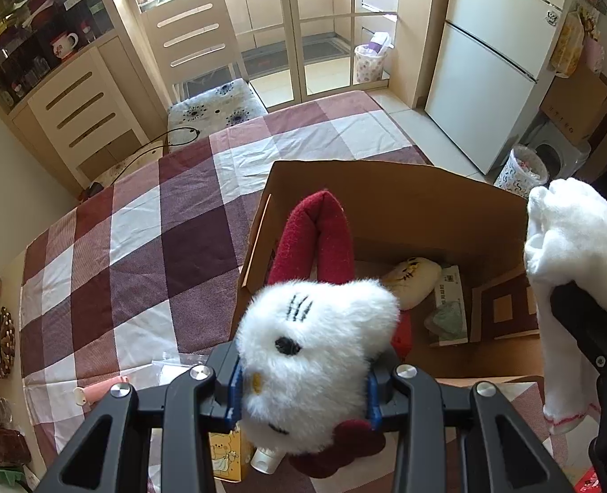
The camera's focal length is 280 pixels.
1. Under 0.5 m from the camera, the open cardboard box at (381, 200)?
yes
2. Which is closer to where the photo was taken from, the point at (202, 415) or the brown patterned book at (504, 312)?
point at (202, 415)
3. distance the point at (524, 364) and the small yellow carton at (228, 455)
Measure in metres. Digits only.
0.289
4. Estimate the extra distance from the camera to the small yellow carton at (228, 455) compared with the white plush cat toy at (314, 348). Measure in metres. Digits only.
0.131
